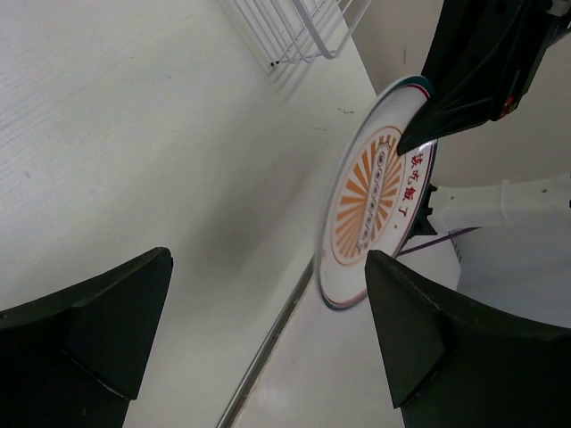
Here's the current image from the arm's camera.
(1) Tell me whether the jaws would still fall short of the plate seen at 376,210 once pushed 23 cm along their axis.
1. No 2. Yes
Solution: 1.
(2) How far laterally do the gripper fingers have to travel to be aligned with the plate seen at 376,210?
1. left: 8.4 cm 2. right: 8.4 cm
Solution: 2.
